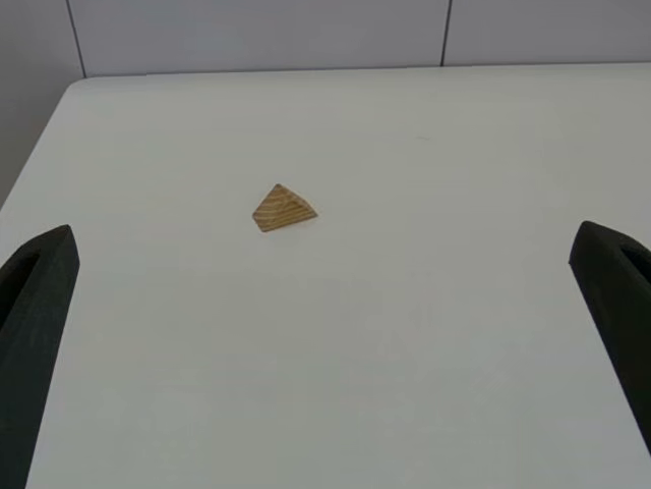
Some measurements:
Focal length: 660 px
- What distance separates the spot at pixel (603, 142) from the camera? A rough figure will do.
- The camera is 25 in from the spot at pixel (603, 142).
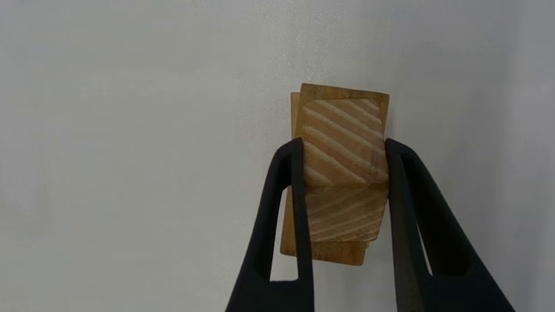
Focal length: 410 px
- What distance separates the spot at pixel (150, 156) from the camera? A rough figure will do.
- The camera is 7 in from the spot at pixel (150, 156).
